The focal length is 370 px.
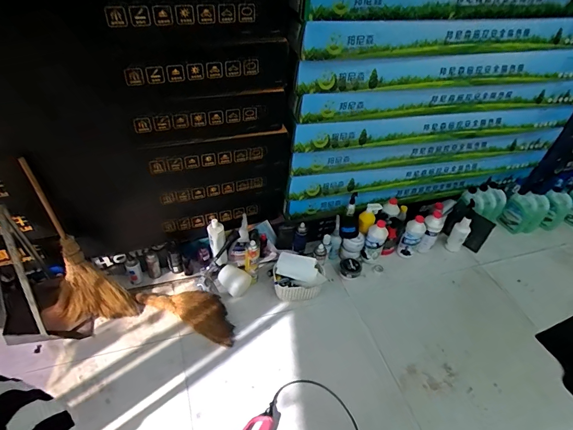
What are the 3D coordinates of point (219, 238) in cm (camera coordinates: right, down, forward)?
(-30.9, 10.9, 171.3)

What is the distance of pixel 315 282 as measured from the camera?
1.66 meters

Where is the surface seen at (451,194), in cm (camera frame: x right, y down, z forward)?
(92.8, -11.6, 209.3)

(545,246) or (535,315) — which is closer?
(535,315)

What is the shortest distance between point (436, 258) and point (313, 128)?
0.99m

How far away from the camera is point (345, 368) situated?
1.45m

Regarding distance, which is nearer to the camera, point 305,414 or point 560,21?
point 305,414

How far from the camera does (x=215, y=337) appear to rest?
5.048ft

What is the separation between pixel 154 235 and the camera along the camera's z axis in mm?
1660

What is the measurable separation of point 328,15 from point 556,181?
1726 mm

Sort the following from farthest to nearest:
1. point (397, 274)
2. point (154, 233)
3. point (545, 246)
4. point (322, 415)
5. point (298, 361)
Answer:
point (545, 246) → point (397, 274) → point (154, 233) → point (298, 361) → point (322, 415)

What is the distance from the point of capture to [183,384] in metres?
1.40

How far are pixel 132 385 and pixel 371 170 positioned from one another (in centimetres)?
137.1

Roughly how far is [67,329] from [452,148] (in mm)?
1932

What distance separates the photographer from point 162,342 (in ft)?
4.94

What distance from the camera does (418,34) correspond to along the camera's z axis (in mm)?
1422

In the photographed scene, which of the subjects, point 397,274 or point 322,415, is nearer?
point 322,415

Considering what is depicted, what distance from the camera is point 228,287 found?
1643mm

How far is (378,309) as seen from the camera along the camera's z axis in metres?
1.70

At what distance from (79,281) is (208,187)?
0.64 metres

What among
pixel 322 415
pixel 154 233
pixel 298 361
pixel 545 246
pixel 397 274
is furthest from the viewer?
pixel 545 246

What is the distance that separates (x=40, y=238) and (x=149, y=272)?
454 mm

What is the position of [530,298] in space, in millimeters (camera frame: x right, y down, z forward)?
(1212, 415, 1841)
